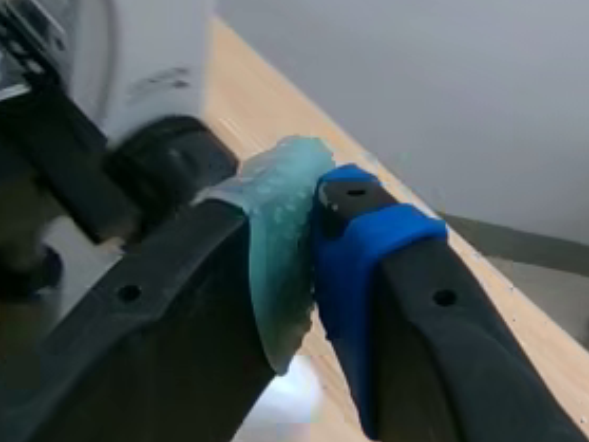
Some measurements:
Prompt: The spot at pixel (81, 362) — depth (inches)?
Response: 3.2

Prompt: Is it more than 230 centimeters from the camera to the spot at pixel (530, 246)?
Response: No

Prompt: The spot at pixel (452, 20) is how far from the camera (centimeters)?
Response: 119.8

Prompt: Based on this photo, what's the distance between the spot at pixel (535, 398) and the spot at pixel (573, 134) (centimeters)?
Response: 137.0

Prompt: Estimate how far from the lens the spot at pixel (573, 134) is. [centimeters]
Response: 135.7

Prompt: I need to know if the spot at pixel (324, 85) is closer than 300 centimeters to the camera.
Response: Yes

